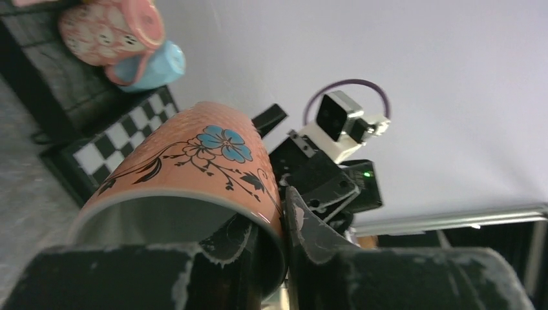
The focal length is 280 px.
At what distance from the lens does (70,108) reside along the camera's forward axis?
15.91 inches

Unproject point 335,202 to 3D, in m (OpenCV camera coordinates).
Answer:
(0.052, 0.043, 0.257)

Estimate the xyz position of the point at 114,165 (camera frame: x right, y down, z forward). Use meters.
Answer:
(-0.265, 0.015, 0.449)

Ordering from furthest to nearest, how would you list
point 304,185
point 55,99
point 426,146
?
point 426,146 > point 55,99 > point 304,185

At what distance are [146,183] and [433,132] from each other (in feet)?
2.571

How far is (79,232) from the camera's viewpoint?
9.7 cm

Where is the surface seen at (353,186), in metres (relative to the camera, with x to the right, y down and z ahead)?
(0.069, 0.028, 0.255)

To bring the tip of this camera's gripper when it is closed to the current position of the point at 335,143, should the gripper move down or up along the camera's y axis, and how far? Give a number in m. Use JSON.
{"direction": "up", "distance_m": 0.032}

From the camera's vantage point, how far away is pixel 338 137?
0.301 metres

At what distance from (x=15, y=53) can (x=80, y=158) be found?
0.477 ft

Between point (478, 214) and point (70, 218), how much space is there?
99.6cm

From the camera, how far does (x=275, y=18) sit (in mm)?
644

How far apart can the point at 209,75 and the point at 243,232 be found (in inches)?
27.40

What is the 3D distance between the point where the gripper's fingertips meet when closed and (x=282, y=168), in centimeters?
16.3

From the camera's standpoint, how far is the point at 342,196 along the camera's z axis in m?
0.251

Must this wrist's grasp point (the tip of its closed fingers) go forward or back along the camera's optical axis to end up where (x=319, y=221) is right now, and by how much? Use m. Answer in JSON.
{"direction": "back", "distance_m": 0.055}

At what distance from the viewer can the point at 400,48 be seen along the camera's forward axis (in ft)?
2.115

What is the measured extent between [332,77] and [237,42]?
247mm

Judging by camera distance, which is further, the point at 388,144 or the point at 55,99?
the point at 388,144

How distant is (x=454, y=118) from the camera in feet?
2.313

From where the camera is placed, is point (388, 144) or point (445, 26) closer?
point (445, 26)

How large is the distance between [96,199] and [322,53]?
653mm

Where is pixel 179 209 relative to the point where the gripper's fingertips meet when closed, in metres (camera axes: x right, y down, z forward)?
(-0.052, 0.011, 0.003)

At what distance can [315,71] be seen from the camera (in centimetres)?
68.8

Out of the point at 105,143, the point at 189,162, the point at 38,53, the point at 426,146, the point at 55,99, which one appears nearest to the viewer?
the point at 189,162

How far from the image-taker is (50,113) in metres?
0.340
